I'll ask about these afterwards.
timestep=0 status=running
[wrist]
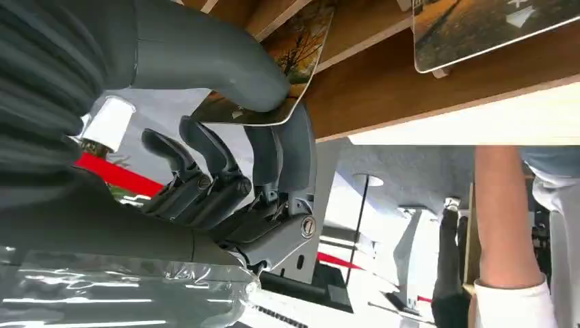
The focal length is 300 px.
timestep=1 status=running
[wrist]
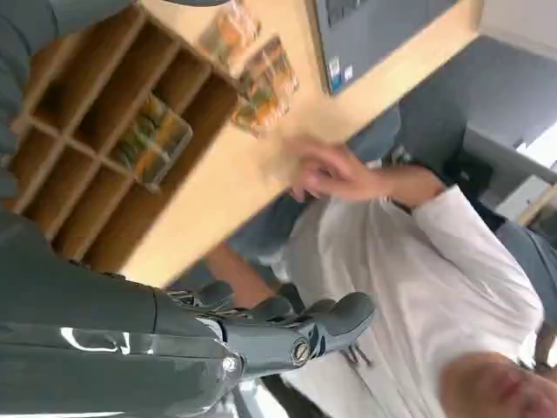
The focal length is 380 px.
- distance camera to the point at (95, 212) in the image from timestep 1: 0.295 m.
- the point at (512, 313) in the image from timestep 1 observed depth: 0.573 m.
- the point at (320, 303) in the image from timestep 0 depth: 0.872 m.
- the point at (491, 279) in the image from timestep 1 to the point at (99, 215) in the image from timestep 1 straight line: 0.570 m.
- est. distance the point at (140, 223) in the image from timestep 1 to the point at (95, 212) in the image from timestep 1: 0.035 m.
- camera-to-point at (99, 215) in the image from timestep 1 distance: 0.292 m.
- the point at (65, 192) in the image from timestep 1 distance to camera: 0.275 m.
